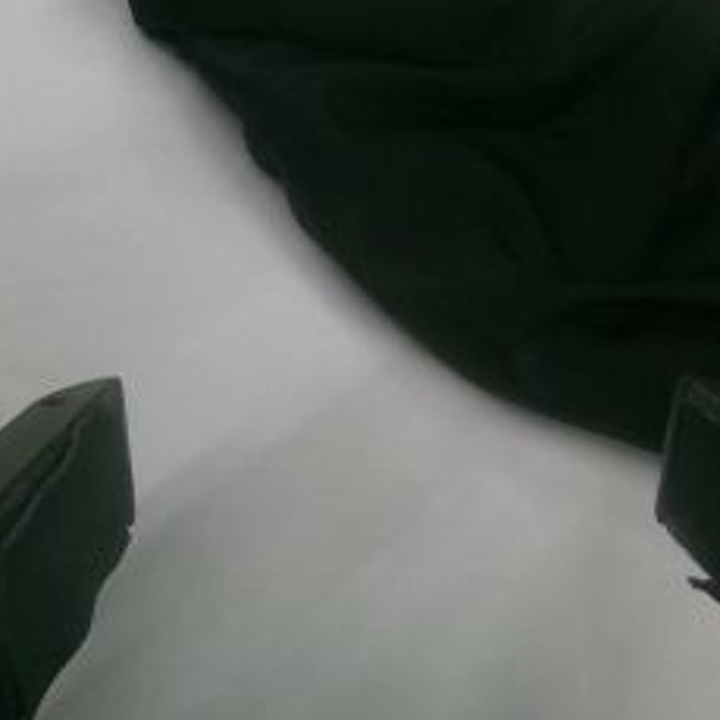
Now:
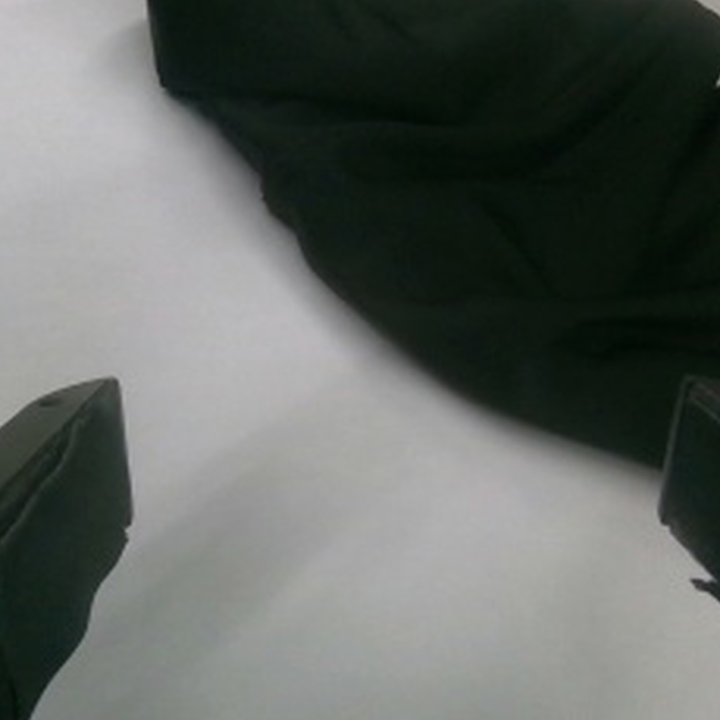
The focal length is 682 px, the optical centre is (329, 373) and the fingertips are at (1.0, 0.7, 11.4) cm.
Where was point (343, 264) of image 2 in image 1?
[333, 220]
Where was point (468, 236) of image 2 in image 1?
[469, 192]
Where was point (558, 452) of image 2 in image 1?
[559, 436]
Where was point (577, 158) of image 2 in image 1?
[588, 107]
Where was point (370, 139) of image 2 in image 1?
[365, 82]
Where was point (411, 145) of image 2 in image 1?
[409, 90]
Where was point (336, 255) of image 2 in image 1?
[325, 209]
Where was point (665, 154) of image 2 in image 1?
[683, 103]
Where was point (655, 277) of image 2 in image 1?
[668, 240]
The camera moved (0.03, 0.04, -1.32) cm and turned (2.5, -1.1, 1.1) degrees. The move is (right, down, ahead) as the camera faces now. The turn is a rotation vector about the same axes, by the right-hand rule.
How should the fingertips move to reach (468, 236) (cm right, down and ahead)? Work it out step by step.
In image 1: (469, 192)
Lens distortion: small, but there's too little parallax to triangulate reliably
Depth by eye ≈ 17.9 cm
Right of the camera = (x − centre x) × depth / focal length = (468 − 329) × 17.9 / 682 = 3.6 cm
Down from the camera = (y − centre y) × depth / focal length = (236 − 373) × 17.9 / 682 = -3.6 cm
Offset = (right, down, depth) − fingertips = (3.6, -3.6, 17.9) − (1.0, 0.7, 11.4) = (2.6, -4.3, 6.5) cm
Between the fingers? no
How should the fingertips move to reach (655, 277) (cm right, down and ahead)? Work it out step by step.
In image 1: (668, 240)
Lens distortion: small
Without the rotation = (668, 240) rotated by (-2.5, 1.1, -1.1) degrees = (679, 263)
Disparity in x = 679 − 655 = 24 px
Pixels from centre = 679 − 329 = 350 px
Depth = (focal length × move right − pixels from centre × move ahead) / disparity = (682 × 0.03 − 350 × (-1.32)) / 24 = (20.46 − (-462)) / 24 = 482.46 / 24 = 20.1 cm
Right of the camera = (x − centre x) × depth / focal length = (655 − 329) × 20.1 / 682 = 9.6 cm
Down from the camera = (y − centre y) × depth / focal length = (277 − 373) × 20.1 / 682 = -2.8 cm
Offset = (right, down, depth) − fingertips = (9.6, -2.8, 20.1) − (1.0, 0.7, 11.4) = (8.6, -3.5, 8.7) cm
Between the fingers? no
